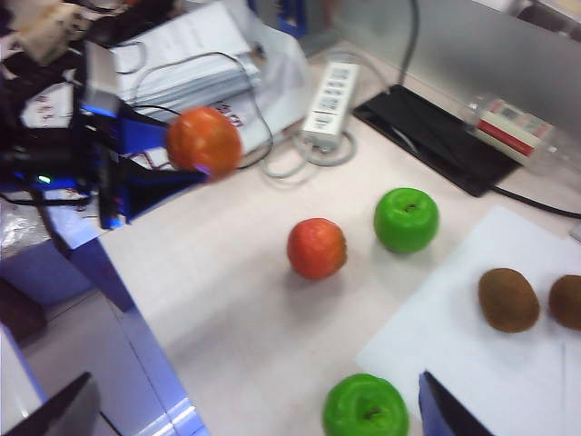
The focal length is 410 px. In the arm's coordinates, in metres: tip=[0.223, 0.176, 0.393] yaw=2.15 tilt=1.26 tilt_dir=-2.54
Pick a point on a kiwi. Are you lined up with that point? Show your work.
Kiwi: at (509, 302)
Spot straight below the gripper: below the picture
Gap right in the picture ~ 0.202 m
Gap up in the picture ~ 0.186 m
Picture right, in the arm's axes = (cos(yaw), sin(yaw)) = (cos(2.15), sin(2.15)) = (-0.547, 0.837)
Picture up, in the arm's axes = (-sin(yaw), cos(yaw)) = (-0.837, -0.547)
Move = gap right * picture right + gap up * picture up = 0.202 * (-0.547, 0.837) + 0.186 * (-0.837, -0.547) = (-0.266, 0.067) m
Goal = tip + move = (0.223, 0.176) + (-0.266, 0.067) = (-0.043, 0.243) m
Length of the move = sqrt((-0.266)**2 + 0.067**2) = 0.274 m
Lined up (within 0.02 m)? 0.274 >= 0.02, so no
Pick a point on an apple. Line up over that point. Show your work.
Apple: at (406, 220)
Spot straight below the gripper: below the picture
Gap right in the picture ~ 0.108 m
Gap up in the picture ~ 0.282 m
Picture right, in the arm's axes = (cos(yaw), sin(yaw)) = (cos(2.15), sin(2.15)) = (-0.547, 0.837)
Picture up, in the arm's axes = (-sin(yaw), cos(yaw)) = (-0.837, -0.547)
Move = gap right * picture right + gap up * picture up = 0.108 * (-0.547, 0.837) + 0.282 * (-0.837, -0.547) = (-0.295, -0.064) m
Goal = tip + move = (0.223, 0.176) + (-0.295, -0.064) = (-0.072, 0.112) m
Length of the move = sqrt((-0.295)**2 + (-0.064)**2) = 0.302 m
Lined up already (within 0.02 m)? 0.302 >= 0.02, so no
